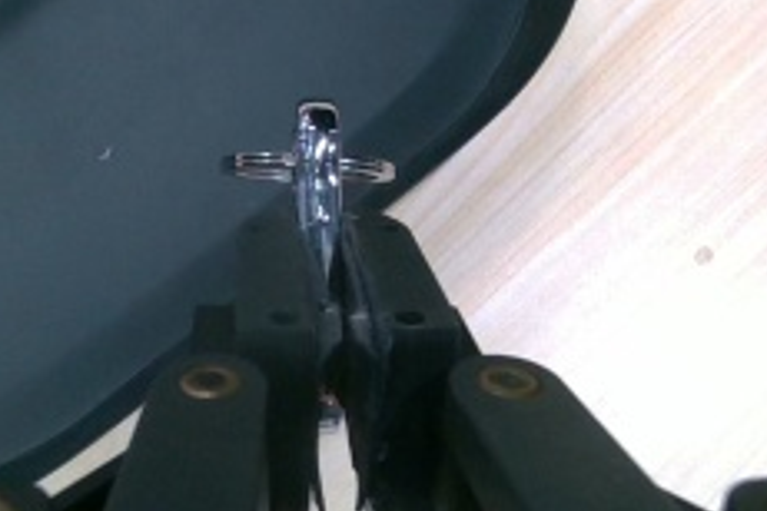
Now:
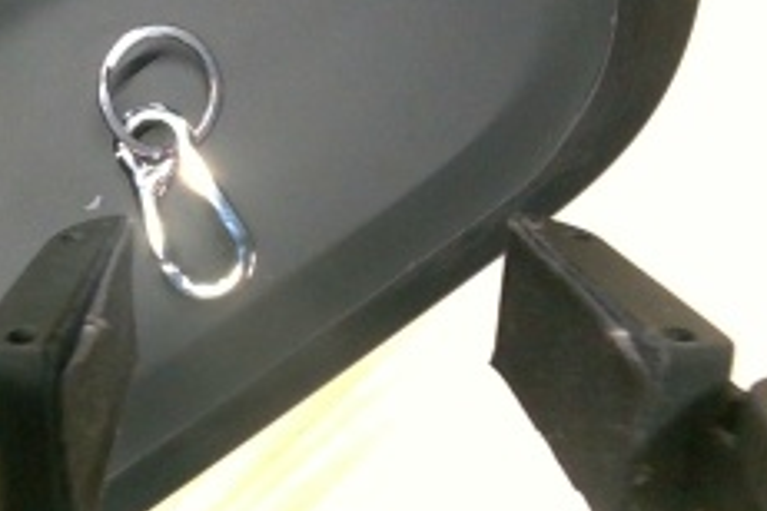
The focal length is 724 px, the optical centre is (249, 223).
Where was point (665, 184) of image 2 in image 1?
[581, 104]
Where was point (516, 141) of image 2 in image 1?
[451, 77]
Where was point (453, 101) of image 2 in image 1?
[395, 48]
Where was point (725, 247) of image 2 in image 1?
[635, 154]
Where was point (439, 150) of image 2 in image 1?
[387, 90]
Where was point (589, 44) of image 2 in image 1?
out of view
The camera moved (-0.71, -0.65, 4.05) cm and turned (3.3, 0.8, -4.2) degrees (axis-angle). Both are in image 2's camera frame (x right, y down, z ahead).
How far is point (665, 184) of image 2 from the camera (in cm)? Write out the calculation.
Same point in image 1: (581, 104)
Lens distortion: small
With the camera's turn undone = (581, 104) rotated by (-3.3, -0.8, 4.2) degrees = (573, 171)
Shift in x = 573 − 665 = -92 px
Pixels from centre = 573 − 249 = 324 px
Depth = (focal length × move right − pixels from centre × move ahead) / shift = (724 × (-0.71) − 324 × 4.05) / (-92) = (-514.04 − 1312.2) / (-92) = -1826.24 / (-92) = 19.9 cm
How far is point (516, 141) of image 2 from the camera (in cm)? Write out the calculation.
Same point in image 1: (451, 77)
Lens distortion: small
With the camera's turn undone = (451, 77) rotated by (-3.3, -0.8, 4.2) degrees = (447, 135)
Shift in x = 447 − 516 = -69 px
Pixels from centre = 447 − 249 = 198 px
Depth = (focal length × move right − pixels from centre × move ahead) / shift = (724 × (-0.71) − 198 × 4.05) / (-69) = (-514.04 − 801.9) / (-69) = -1315.94 / (-69) = 19.1 cm
